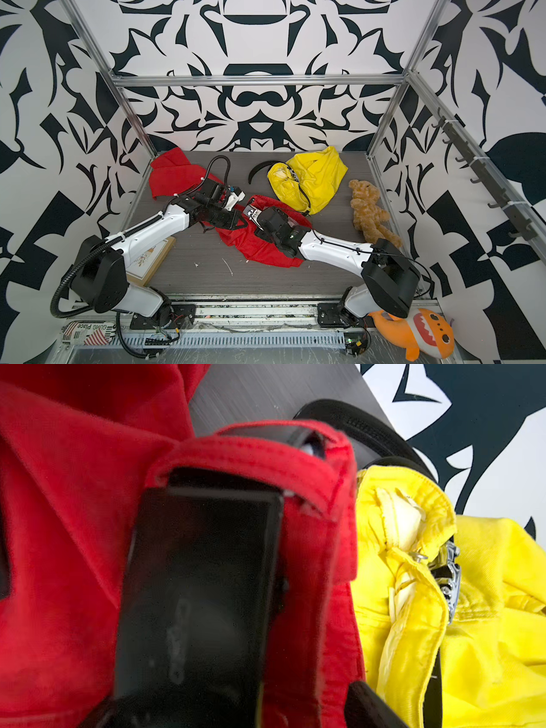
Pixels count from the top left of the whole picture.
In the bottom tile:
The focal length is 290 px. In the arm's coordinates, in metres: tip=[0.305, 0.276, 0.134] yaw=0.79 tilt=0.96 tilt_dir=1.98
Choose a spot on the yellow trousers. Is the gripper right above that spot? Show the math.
Yellow trousers: pixel (508, 626)
Where the gripper would land: (165, 676)
Offset right in the image ≈ 0.319 m
Offset up in the image ≈ 0.042 m
Image right, in the arm's axes = (cos(yaw), sin(yaw)) = (cos(0.79), sin(0.79)) = (0.704, 0.710)
Image up, in the arm's axes = (-sin(yaw), cos(yaw)) = (-0.710, 0.704)
Move = offset right × image right + offset up × image up = 0.319 × (0.704, 0.710) + 0.042 × (-0.710, 0.704) = (0.195, 0.256) m
Target = tip + move = (0.305, 0.276) + (0.195, 0.256) = (0.500, 0.532) m
Length of the move = √(0.195² + 0.256²) = 0.322 m
Lined up (within 0.02 m)? 0.322 ≥ 0.02, so no
